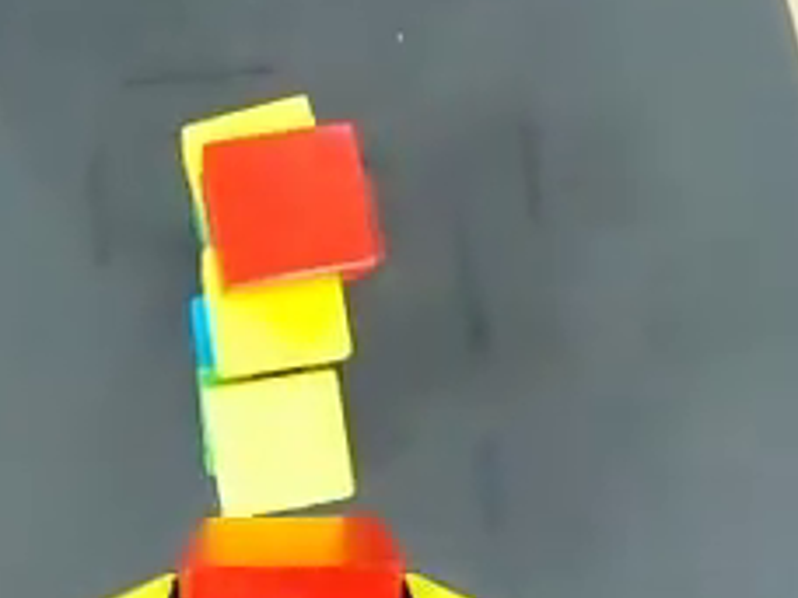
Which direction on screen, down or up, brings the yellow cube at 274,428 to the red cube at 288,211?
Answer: Up.
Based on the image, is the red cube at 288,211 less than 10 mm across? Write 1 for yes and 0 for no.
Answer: 0
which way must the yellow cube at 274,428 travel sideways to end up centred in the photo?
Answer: Right.
